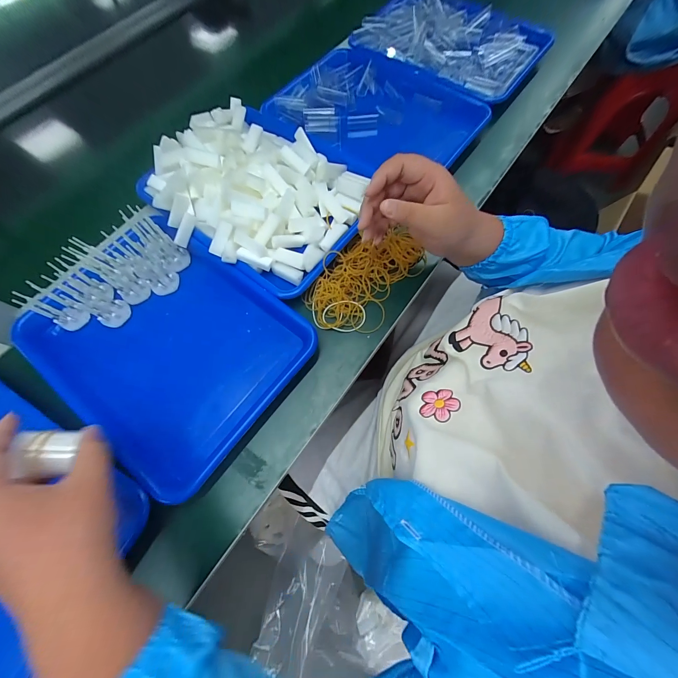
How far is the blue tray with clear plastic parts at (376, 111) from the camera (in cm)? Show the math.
Edges: (300, 75), (458, 158)
Actual size: about 31.9 cm
Apparent size = sqrt((458 - 300)^2 + (158 - 75)^2) = 178 px
Focal length: about 290 px
Distance from the camera = focal length * actual size / apparent size = 290 * 31.9 / 178 = 52.0 cm
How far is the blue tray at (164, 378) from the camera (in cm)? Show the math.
Edges: (24, 313), (196, 493)
Actual size: about 32.6 cm
Apparent size = sqrt((196 - 24)^2 + (493 - 313)^2) = 249 px
Distance from the camera = focal length * actual size / apparent size = 290 * 32.6 / 249 = 38.0 cm
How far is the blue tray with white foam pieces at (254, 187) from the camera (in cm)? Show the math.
Edges: (160, 138), (347, 241)
Actual size: about 31.3 cm
Apparent size = sqrt((347 - 160)^2 + (241 - 138)^2) = 213 px
Distance from the camera = focal length * actual size / apparent size = 290 * 31.3 / 213 = 42.6 cm
